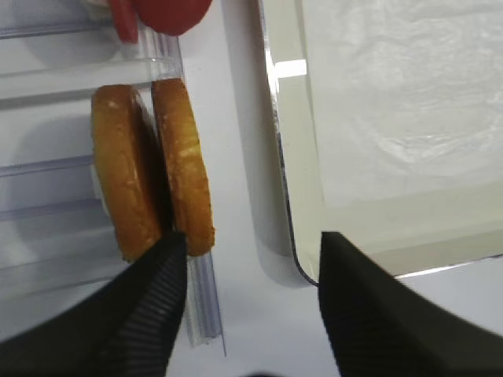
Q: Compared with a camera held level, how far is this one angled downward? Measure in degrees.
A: about 79°
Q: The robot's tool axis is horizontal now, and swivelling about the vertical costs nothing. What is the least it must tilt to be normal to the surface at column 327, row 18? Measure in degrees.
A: about 89°
